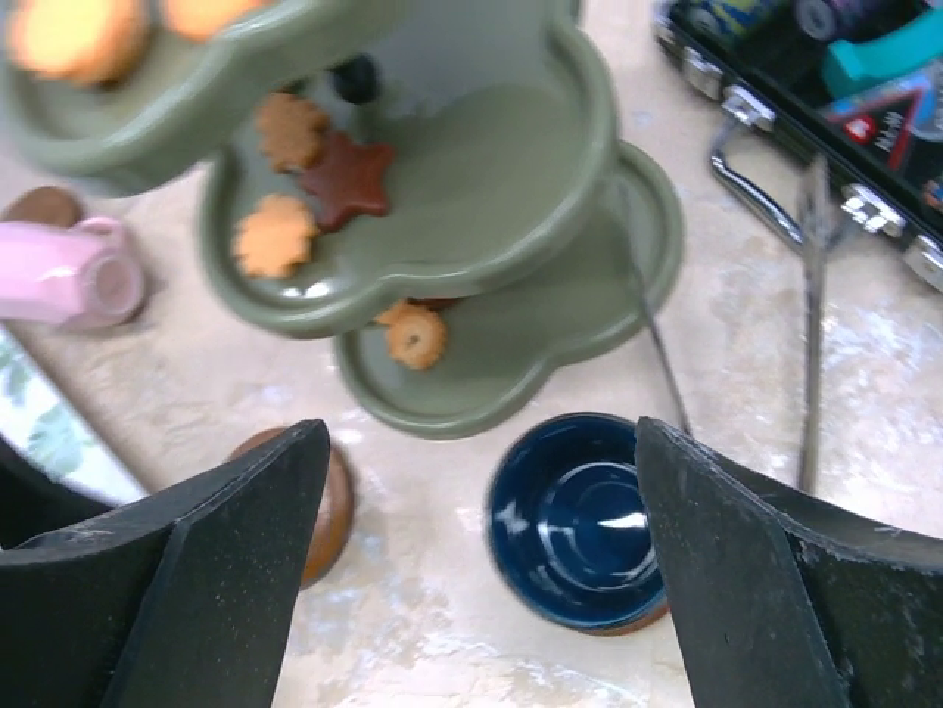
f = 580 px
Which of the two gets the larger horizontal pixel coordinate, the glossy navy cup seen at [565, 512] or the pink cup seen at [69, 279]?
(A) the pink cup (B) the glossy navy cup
(B) the glossy navy cup
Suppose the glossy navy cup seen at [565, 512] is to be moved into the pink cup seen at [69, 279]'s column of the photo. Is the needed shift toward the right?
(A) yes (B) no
(B) no
